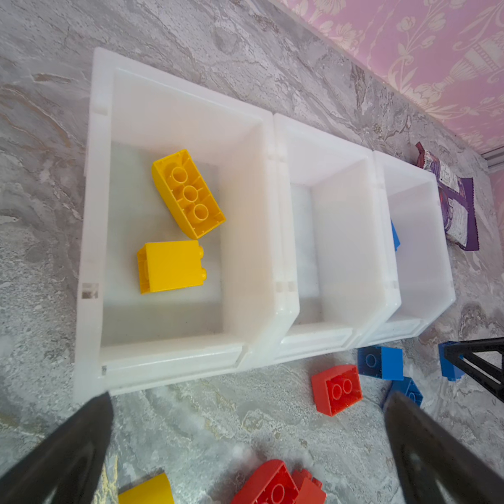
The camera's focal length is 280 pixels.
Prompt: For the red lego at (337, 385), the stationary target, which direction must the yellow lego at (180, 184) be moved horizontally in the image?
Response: Right

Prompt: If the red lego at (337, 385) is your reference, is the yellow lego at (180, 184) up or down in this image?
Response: Up

